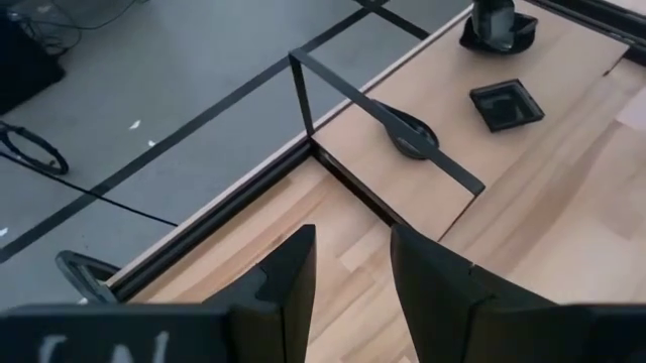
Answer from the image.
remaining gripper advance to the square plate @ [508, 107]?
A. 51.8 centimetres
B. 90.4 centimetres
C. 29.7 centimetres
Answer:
C
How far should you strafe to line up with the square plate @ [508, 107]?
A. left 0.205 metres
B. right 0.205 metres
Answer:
B
